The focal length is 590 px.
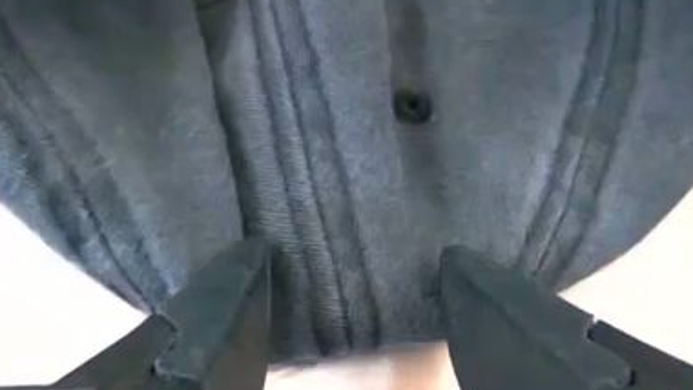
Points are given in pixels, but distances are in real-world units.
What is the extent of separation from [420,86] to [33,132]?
0.08 meters

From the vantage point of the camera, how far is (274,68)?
120mm

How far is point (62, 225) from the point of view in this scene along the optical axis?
0.11m

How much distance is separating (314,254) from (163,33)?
2.23 inches

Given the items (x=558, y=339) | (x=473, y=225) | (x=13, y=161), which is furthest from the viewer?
(x=473, y=225)

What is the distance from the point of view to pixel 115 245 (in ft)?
0.35

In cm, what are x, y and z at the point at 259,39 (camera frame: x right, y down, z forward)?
(-1.8, -3.3, 12.2)

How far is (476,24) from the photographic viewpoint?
0.14 m

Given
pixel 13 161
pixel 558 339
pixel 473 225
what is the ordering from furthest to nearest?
pixel 473 225 → pixel 13 161 → pixel 558 339

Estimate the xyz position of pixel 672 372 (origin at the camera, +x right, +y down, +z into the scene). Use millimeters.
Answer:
(35, 19, 66)

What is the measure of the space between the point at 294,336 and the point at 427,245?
1.21 inches

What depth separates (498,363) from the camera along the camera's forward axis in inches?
3.30

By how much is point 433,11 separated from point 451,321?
0.243ft

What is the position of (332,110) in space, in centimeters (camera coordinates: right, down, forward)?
(-0.3, -1.7, 11.9)

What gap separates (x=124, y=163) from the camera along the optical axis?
0.11m

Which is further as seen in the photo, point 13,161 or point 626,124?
point 626,124

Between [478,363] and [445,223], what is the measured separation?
35 millimetres

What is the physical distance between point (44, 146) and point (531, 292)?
0.279 ft

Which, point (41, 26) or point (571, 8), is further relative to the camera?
point (571, 8)

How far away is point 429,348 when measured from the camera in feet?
0.36

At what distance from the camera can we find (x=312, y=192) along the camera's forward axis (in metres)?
0.11

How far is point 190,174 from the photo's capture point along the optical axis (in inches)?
4.37

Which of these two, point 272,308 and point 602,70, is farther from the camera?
point 602,70
